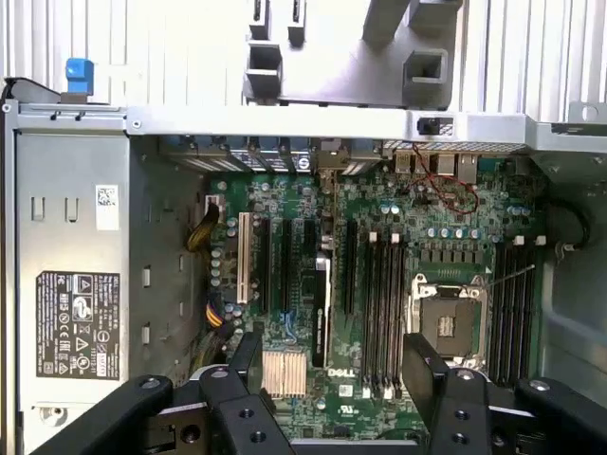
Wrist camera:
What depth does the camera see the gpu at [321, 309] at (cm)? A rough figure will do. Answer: 29 cm.
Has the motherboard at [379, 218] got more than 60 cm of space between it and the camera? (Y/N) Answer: N.
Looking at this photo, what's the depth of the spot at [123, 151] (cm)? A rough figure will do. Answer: 21 cm.
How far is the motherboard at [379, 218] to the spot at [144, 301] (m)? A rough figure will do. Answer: 0.22 m.
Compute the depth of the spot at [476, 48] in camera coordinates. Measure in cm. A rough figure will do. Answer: 36 cm.
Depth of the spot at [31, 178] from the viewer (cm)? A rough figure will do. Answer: 21 cm.
